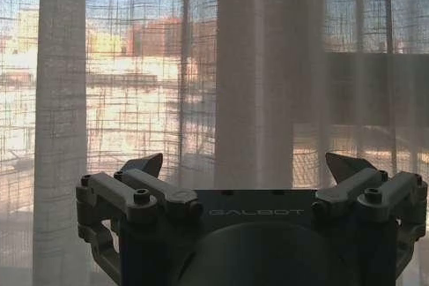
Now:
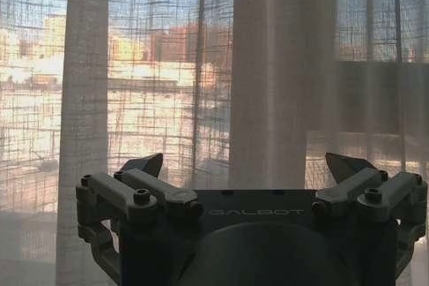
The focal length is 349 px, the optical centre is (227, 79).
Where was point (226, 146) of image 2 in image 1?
[213, 141]
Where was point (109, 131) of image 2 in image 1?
[89, 127]
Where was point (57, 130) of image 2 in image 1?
[32, 127]
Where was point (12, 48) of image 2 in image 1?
out of view
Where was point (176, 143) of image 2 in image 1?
[161, 139]
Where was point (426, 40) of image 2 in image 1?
[417, 29]
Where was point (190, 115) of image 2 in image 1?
[176, 109]
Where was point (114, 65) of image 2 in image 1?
[93, 58]
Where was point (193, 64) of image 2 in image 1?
[178, 56]
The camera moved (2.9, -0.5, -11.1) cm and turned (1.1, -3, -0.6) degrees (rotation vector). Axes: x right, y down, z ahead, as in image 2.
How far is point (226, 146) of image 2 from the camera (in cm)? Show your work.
Same point in image 1: (213, 141)
Lens distortion: small
With the camera's turn undone = (213, 141) rotated by (-1.1, 3, 0.6) degrees = (231, 148)
Disparity in x = 231 - 226 = 5 px, too small to triangulate
Estimated depth ≈ 224.8 cm
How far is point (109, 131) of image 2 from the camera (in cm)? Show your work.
Same point in image 1: (89, 127)
Lens distortion: small
With the camera's turn undone = (89, 127) rotated by (-1.1, 3, 0.6) degrees = (109, 132)
Disparity in y = 132 - 131 = 1 px, too small to triangulate
Estimated depth ≈ 240.2 cm
